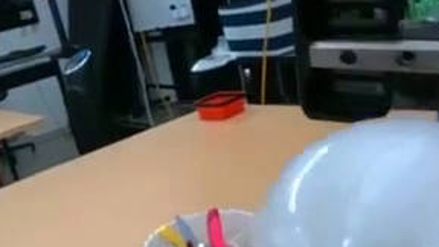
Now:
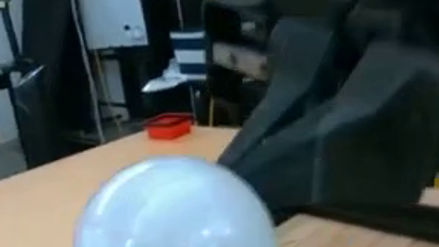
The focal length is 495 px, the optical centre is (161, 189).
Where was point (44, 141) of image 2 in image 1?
[95, 126]
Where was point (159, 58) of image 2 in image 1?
[206, 37]
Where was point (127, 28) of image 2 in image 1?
[173, 7]
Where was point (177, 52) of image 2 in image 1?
[226, 29]
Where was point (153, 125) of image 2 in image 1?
[204, 106]
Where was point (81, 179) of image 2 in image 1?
[133, 163]
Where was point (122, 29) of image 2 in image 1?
[168, 9]
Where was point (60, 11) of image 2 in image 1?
out of view
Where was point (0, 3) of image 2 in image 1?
out of view
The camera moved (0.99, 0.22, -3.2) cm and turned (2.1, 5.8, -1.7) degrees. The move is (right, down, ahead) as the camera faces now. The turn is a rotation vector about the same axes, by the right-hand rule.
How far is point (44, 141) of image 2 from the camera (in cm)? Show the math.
Same point in image 1: (95, 126)
Lens distortion: small
Without the rotation = (95, 126) rotated by (-2.1, -5.8, 1.7) degrees = (45, 141)
Parallax in x = 45 − 44 = 1 px, too small to triangulate
Estimated depth ≈ 180.5 cm
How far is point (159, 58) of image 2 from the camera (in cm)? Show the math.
Same point in image 1: (206, 37)
Lens distortion: small
Without the rotation = (206, 37) rotated by (-2.1, -5.8, 1.7) degrees = (160, 58)
Parallax in x = 160 − 159 = 1 px, too small to triangulate
Estimated depth ≈ 361.2 cm
